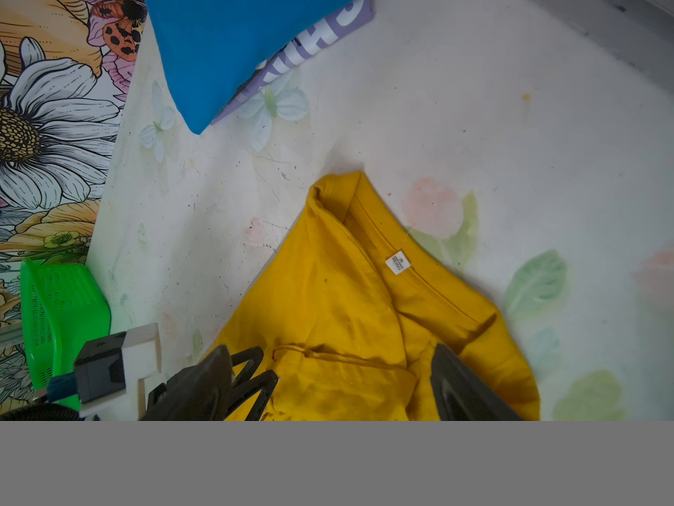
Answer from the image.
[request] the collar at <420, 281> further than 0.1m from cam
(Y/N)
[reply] Y
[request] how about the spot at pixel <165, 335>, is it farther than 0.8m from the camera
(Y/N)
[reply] N
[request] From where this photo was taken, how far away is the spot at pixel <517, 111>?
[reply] ~0.150m
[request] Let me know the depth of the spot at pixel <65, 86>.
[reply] ~0.383m
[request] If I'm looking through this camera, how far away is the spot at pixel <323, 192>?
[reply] ~0.210m
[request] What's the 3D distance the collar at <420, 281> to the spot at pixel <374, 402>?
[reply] ~0.103m
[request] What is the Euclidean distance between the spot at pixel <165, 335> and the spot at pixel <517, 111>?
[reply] ~0.564m
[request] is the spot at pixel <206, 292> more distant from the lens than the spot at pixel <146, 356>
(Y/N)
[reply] Y
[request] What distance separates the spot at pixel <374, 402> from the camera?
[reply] ~0.197m
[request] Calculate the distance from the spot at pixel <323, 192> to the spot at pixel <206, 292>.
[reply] ~0.254m
